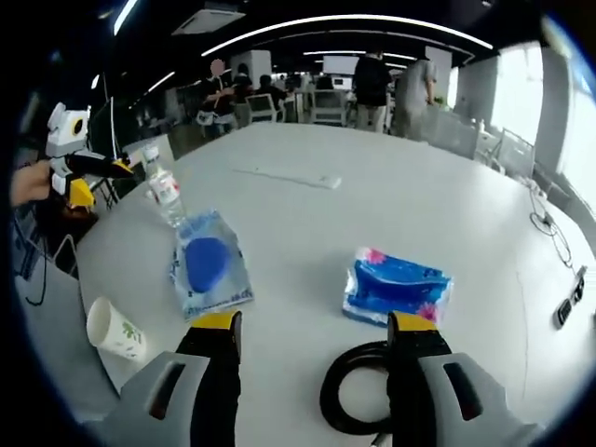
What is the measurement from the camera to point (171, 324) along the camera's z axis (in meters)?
0.199

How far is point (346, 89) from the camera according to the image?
268.8 centimetres

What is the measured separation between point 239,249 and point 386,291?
216mm

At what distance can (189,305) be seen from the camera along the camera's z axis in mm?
209

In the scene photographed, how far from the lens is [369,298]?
0.752 feet

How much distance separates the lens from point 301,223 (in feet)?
1.147

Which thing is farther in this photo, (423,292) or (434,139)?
(434,139)

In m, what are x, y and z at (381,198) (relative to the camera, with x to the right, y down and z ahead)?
(0.152, -0.062, 0.405)

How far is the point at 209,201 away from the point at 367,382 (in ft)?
1.509

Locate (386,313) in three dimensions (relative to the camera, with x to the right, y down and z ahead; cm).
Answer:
(9.3, 10.5, 21.3)

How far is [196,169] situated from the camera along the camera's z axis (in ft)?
1.928

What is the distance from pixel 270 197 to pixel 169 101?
199.73 inches

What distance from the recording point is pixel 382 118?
88.35 inches

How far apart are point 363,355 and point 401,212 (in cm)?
28.6

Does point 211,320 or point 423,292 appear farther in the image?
point 423,292

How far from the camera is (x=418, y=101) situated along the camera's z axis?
1.471 m

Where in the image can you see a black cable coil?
(352, 389)

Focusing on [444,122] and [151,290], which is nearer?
[151,290]
